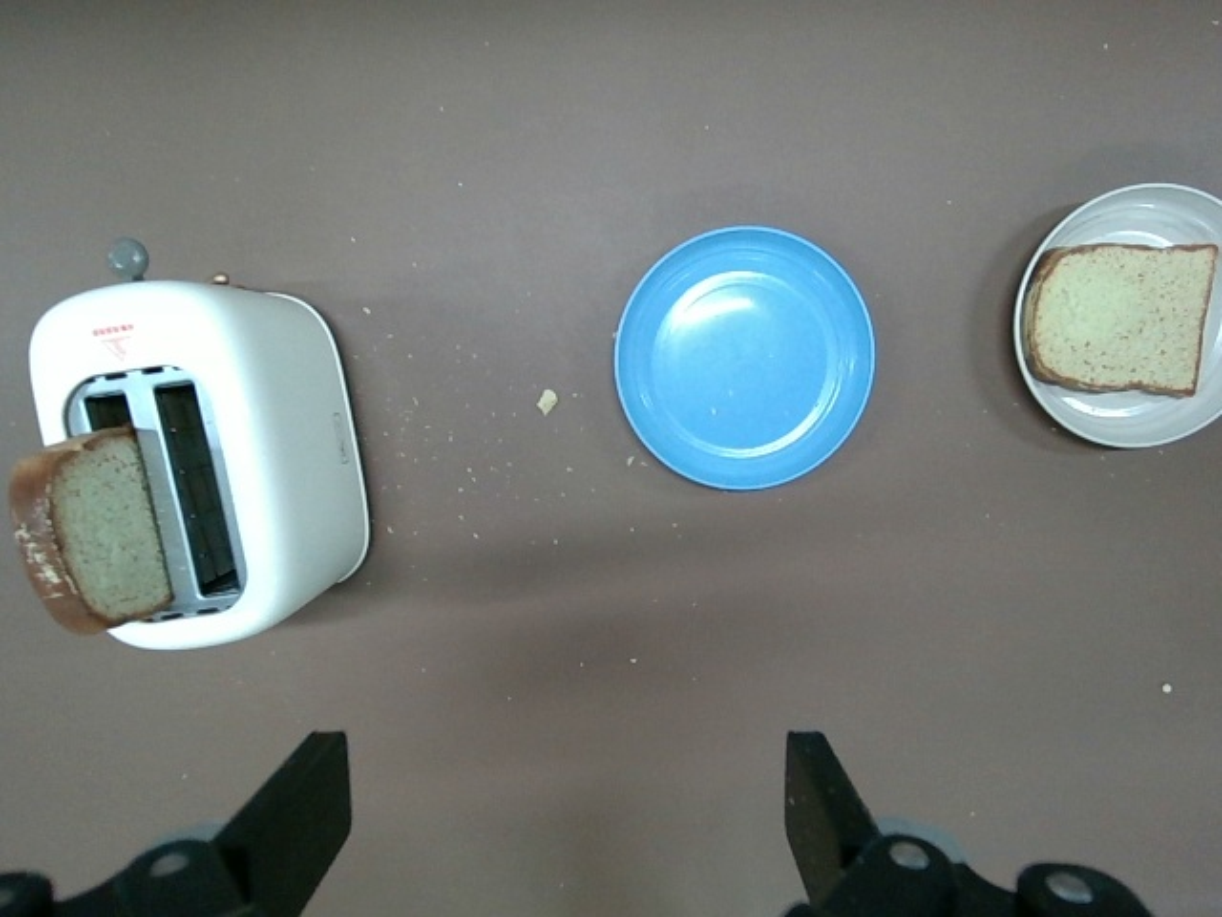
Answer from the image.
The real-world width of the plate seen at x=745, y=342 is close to 19.6 cm.
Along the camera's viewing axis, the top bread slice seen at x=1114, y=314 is 56.0 cm out.
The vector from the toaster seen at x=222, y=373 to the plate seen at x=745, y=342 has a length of 36.2 cm.
